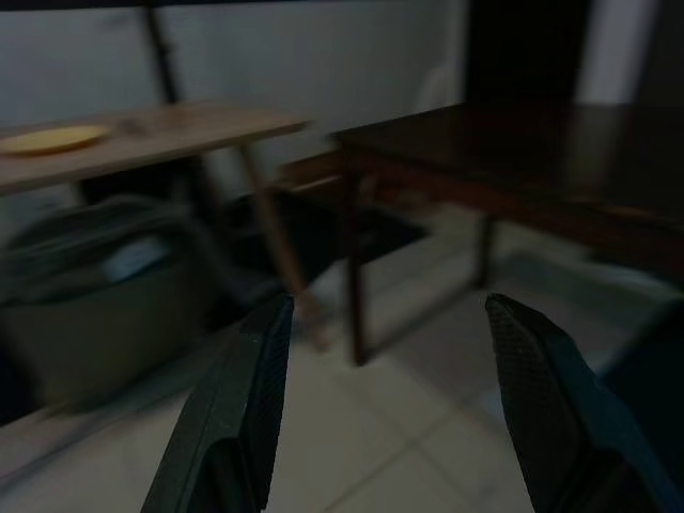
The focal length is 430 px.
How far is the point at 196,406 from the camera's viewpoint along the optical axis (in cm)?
7.0

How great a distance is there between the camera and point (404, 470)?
90.8cm

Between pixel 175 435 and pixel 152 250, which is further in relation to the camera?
pixel 152 250

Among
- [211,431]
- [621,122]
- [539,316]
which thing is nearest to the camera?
[211,431]

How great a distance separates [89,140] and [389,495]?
949mm

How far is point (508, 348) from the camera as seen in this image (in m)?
0.10

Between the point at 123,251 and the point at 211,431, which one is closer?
the point at 211,431

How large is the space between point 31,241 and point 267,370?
48.36 inches

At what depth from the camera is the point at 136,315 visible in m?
1.02

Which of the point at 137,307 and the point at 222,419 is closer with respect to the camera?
the point at 222,419

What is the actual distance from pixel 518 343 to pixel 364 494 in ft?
3.00

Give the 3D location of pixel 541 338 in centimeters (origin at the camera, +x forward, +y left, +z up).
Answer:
(8.3, -3.8, -1.7)

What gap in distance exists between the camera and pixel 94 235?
1.05m

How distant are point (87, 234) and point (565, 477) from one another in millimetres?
1199

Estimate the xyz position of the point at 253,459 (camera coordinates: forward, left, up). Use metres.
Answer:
(0.070, 0.014, -0.034)

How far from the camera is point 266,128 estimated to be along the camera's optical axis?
36.19 inches

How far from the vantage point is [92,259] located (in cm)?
98.6

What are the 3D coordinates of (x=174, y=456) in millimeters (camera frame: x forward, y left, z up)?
(63, 25, -30)

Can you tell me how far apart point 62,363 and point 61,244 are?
0.931 feet

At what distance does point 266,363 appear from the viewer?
80 millimetres

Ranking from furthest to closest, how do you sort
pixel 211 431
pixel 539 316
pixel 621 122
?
1. pixel 621 122
2. pixel 539 316
3. pixel 211 431

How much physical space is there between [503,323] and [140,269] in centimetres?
103.2

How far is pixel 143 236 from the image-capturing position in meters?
1.04
